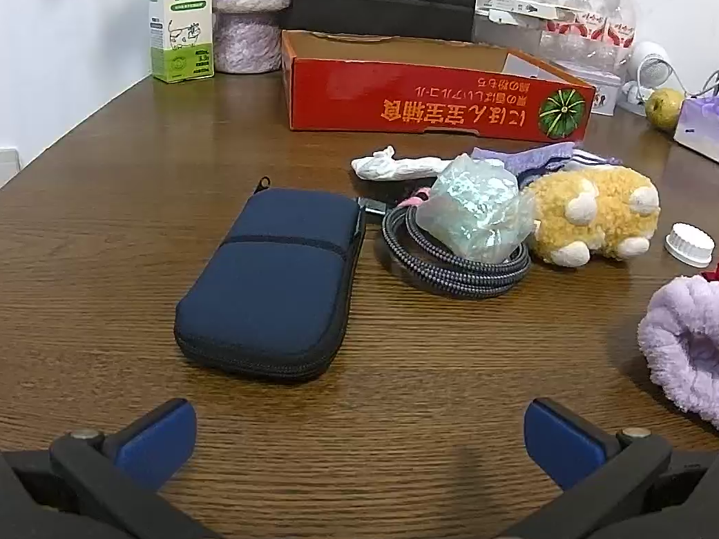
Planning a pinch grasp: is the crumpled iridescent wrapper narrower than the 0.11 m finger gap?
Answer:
yes
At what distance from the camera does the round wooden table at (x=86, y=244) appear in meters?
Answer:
0.287 m
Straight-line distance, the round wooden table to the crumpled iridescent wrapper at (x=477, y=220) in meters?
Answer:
0.232 m
